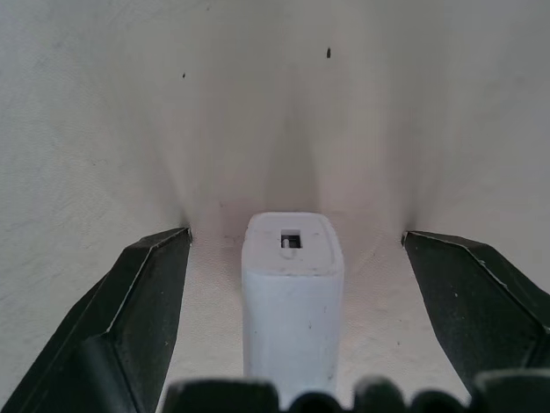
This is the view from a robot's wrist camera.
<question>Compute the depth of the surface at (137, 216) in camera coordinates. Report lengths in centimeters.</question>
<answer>10.3 cm</answer>
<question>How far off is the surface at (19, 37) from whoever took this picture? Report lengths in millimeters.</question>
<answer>88 mm</answer>
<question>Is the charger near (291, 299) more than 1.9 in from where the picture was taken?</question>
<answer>yes</answer>
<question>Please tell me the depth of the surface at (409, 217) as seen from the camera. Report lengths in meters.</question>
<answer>0.103 m</answer>
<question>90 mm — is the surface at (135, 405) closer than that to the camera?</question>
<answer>yes</answer>
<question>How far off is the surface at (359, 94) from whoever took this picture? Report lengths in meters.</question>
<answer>0.094 m</answer>
